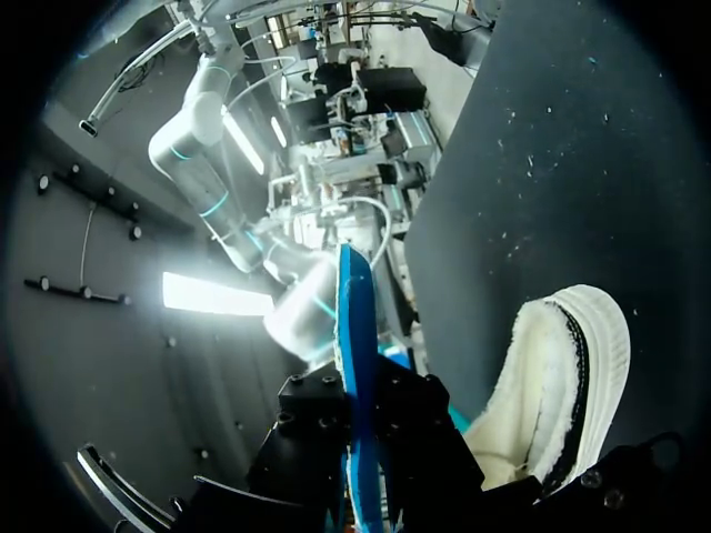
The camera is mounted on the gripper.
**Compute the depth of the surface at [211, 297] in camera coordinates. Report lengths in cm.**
218.3 cm.

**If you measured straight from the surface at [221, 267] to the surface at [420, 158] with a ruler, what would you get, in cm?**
314.1 cm.

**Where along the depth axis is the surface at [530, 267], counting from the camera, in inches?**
6.1 in.

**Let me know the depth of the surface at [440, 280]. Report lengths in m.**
0.402 m.

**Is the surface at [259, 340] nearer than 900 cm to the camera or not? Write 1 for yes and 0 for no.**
1

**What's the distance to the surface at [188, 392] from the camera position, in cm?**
193.9 cm.

